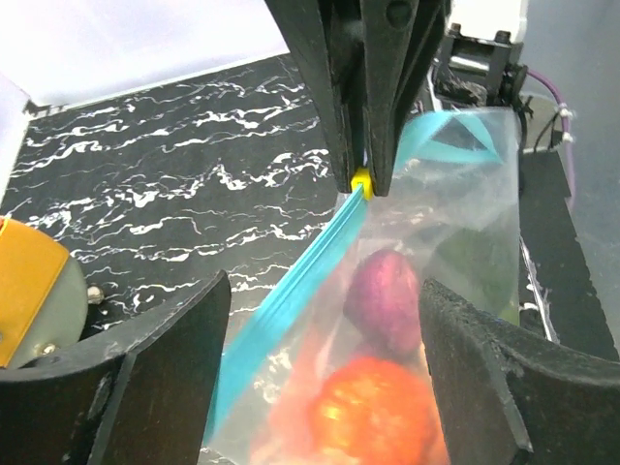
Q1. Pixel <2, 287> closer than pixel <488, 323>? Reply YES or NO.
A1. NO

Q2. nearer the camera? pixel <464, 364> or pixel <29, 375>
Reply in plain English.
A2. Comparing pixel <464, 364> and pixel <29, 375>, the smaller distance from the camera belongs to pixel <29, 375>.

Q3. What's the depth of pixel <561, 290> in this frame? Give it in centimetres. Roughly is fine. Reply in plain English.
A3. Pixel <561, 290> is at a depth of 41 cm.

